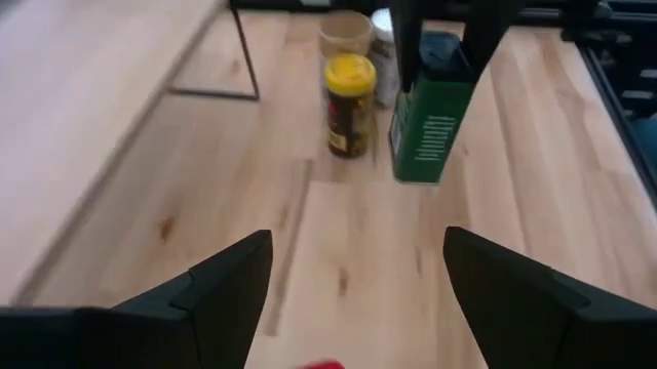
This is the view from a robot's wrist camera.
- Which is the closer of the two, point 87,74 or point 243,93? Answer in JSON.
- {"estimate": "point 87,74"}
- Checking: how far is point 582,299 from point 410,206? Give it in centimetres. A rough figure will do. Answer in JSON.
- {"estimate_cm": 29}
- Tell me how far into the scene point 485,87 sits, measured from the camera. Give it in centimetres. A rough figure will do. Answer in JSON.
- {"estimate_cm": 46}
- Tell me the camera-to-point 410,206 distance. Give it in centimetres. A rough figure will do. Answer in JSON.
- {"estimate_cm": 35}
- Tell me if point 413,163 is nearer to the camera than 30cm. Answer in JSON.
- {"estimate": true}
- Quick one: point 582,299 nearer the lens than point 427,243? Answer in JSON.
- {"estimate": true}
